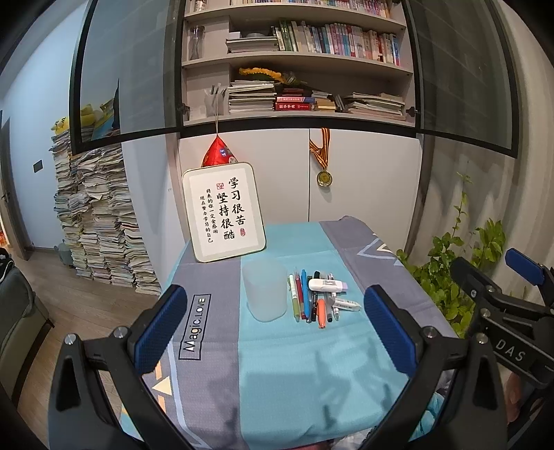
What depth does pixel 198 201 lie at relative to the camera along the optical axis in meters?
0.513

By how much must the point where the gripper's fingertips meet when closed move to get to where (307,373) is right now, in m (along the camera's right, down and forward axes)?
(0.043, 0.183, 0.126)

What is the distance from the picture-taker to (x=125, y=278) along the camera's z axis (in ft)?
3.546

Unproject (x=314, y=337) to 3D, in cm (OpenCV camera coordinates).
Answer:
(6.2, 18.8, 32.0)

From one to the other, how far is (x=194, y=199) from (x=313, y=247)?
0.340 meters

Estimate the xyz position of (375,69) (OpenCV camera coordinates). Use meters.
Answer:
(0.444, -0.718, 0.701)

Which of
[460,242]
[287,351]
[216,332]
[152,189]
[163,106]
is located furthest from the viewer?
[152,189]

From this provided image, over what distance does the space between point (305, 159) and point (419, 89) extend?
2.125 ft

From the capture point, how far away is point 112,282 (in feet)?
3.605

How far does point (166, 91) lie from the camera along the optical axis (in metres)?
0.600

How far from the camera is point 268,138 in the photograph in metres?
0.751

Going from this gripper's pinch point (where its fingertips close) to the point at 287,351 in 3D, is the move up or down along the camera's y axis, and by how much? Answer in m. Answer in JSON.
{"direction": "down", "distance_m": 0.165}

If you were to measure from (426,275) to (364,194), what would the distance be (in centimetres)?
43.9

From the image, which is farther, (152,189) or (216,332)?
(152,189)

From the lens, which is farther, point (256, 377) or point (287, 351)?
point (287, 351)

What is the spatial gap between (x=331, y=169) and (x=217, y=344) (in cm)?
73.1

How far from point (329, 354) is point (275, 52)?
3.127 feet

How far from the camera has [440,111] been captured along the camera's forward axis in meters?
0.632

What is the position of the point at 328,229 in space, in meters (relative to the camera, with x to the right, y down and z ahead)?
(0.159, 0.012, 0.663)

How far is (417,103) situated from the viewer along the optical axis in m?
0.678

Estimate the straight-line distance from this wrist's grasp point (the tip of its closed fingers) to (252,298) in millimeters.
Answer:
226

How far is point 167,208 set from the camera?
2.597 ft

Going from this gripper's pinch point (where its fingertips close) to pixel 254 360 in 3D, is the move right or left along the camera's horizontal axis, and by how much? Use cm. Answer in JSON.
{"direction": "left", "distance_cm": 3.6}

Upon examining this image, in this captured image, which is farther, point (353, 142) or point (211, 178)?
point (353, 142)

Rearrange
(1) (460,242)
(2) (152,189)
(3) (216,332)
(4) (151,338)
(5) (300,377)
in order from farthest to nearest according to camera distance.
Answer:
(2) (152,189)
(1) (460,242)
(3) (216,332)
(5) (300,377)
(4) (151,338)

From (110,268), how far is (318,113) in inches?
58.42

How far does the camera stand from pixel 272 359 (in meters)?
0.283
